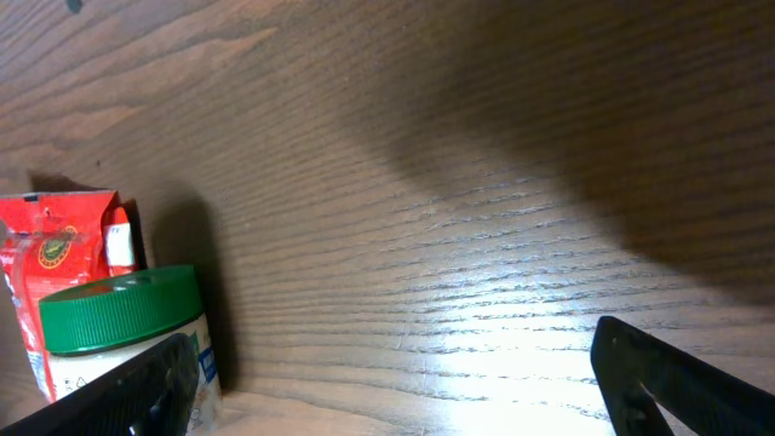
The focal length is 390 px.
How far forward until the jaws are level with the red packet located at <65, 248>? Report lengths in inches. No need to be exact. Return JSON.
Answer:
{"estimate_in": 5}
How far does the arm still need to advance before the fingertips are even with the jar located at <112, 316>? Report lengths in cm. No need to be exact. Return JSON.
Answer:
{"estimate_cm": 6}
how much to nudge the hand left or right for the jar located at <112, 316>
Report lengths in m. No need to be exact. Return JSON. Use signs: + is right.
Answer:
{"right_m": -0.12}
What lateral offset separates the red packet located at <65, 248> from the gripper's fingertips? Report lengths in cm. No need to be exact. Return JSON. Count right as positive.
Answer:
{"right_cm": -19}
